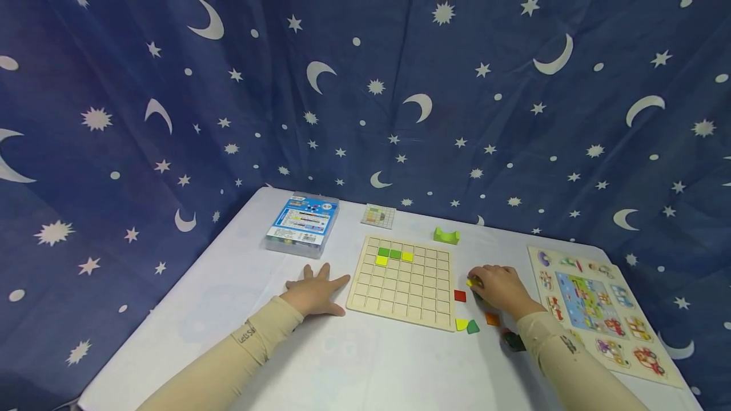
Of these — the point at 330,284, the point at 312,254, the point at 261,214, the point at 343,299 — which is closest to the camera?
the point at 330,284

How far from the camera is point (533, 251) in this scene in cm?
72.9

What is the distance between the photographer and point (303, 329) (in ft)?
1.688

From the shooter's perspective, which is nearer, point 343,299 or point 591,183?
point 343,299

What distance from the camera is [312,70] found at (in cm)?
53.4

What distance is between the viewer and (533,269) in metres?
0.675

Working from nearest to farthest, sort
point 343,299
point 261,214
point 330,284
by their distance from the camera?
1. point 330,284
2. point 343,299
3. point 261,214

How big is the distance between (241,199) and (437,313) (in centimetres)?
59.7

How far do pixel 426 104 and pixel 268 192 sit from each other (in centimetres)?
53.2

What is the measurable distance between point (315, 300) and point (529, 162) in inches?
22.93

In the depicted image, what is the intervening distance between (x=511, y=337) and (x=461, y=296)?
130 millimetres

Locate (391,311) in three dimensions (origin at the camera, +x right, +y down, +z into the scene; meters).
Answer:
(0.053, 0.238, 0.556)

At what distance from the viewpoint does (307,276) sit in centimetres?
56.5

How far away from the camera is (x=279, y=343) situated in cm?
39.5

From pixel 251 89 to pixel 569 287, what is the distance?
0.886 metres

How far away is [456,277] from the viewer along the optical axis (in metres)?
0.633

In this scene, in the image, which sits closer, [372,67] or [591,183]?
[372,67]

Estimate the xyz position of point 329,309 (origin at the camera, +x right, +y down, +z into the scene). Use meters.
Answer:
(-0.069, 0.220, 0.524)

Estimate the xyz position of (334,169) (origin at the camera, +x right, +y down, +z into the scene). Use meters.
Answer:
(-0.083, -0.106, 0.722)

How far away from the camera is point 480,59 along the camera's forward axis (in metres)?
0.486

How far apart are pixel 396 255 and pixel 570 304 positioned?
402mm

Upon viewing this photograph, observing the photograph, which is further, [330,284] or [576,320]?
[576,320]

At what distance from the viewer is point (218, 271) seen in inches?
23.24
